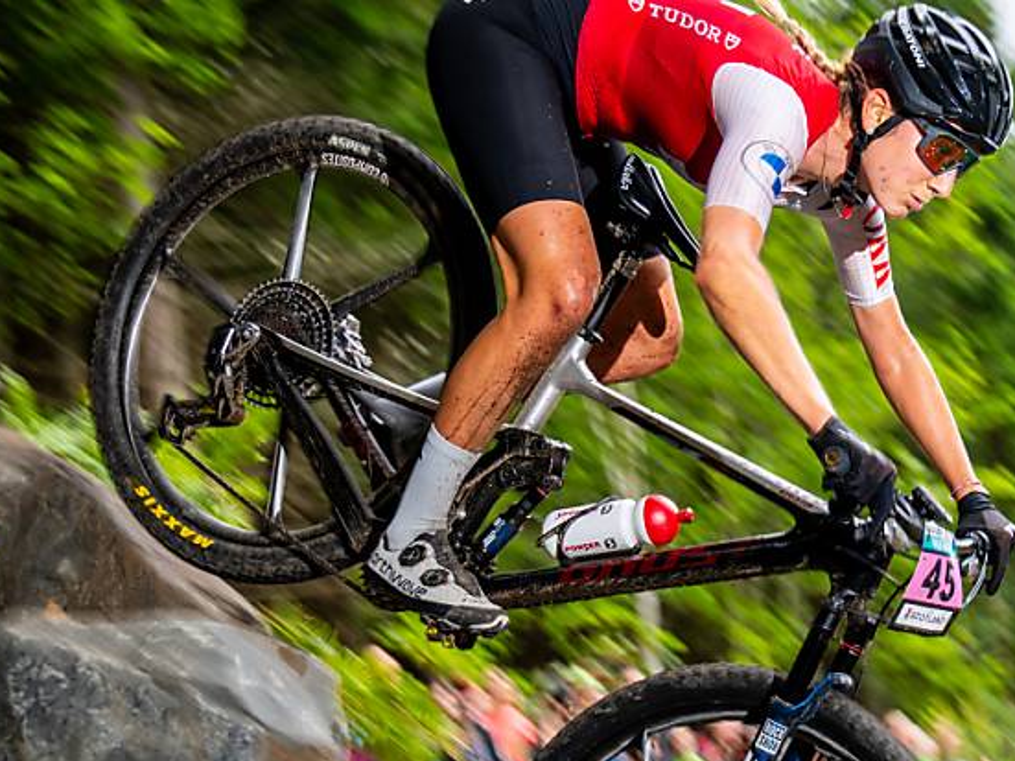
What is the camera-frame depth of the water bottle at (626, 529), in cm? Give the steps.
Opposite edges: (540, 537), (694, 517)
Actual size across the line of sight ≈ 35.9 cm
Apparent size = √((694 - 540)² + (537 - 517)²) = 155 px
Focal length ≈ 1560 px
Depth = focal length · actual size / apparent size = 1560 · 35.9 / 155 = 361.3 cm
